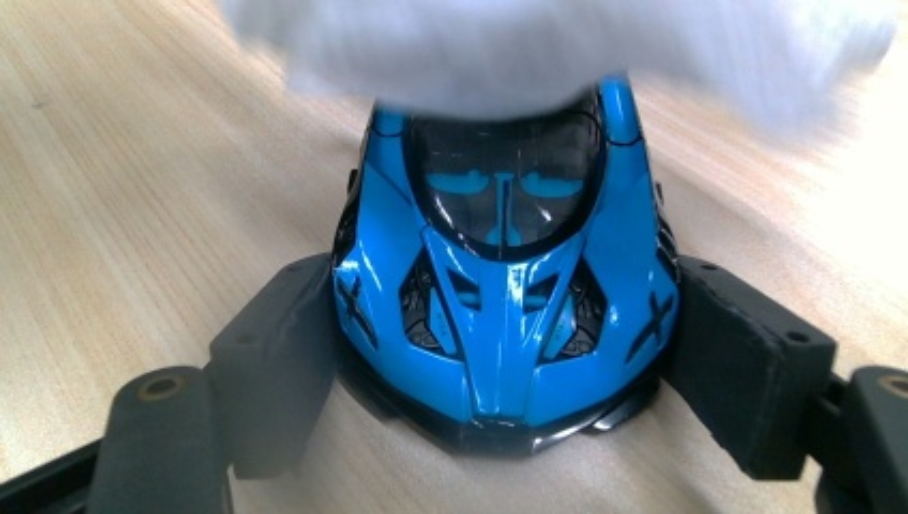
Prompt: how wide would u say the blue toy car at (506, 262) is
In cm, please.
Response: Roughly 5.8cm

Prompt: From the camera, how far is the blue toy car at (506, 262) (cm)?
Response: Roughly 7.8cm

